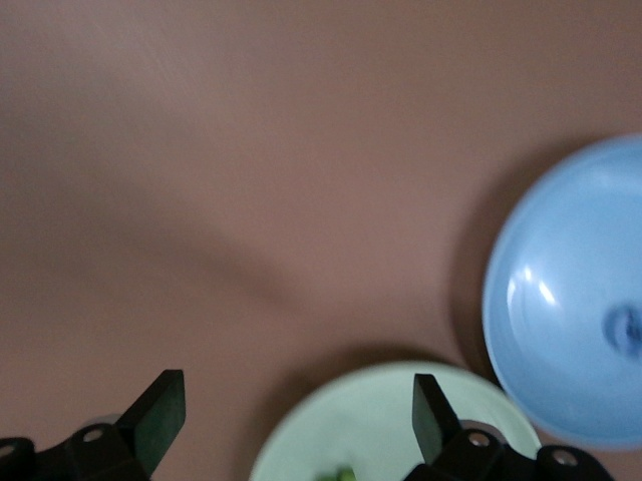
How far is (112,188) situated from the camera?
22.9cm

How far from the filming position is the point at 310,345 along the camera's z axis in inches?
10.02

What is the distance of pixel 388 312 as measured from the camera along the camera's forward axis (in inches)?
10.10

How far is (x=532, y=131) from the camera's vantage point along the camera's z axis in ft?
0.819

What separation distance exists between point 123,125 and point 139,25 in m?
0.057

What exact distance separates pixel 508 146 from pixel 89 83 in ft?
0.839

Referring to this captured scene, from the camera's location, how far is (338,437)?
0.850ft

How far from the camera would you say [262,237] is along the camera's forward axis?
242 millimetres

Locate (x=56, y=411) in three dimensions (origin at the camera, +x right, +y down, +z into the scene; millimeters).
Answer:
(-169, 106, 244)

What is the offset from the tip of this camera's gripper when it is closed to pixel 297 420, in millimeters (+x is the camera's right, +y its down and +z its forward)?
(-7, 52, 87)

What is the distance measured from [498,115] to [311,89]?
0.392 feet

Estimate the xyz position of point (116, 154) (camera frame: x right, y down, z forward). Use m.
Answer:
(-0.121, -0.053, 0.226)

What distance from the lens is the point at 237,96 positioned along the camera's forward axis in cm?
22.9

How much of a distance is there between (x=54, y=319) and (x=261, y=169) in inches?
6.15

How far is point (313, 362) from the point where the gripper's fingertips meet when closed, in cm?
9.3

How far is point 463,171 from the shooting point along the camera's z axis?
24.9cm

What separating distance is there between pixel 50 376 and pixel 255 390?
127mm

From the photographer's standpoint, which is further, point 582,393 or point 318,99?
point 582,393

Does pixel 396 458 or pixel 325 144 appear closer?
pixel 325 144

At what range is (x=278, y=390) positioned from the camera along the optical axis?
257 mm

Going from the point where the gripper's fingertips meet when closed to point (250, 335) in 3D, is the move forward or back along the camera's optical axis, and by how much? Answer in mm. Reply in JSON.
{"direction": "forward", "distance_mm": 85}

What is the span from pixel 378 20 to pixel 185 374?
25.0cm

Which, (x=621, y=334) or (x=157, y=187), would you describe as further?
(x=621, y=334)

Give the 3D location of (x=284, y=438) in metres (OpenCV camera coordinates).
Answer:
(-0.026, 0.126, 0.251)

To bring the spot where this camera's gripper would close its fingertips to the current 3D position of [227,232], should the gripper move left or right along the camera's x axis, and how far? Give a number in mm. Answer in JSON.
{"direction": "left", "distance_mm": 49}
